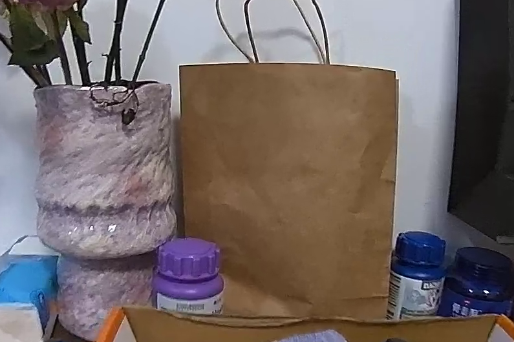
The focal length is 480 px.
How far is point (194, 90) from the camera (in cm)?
43.4
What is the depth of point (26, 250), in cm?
50.3
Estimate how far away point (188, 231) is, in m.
0.474
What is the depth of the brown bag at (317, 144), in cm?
45.3
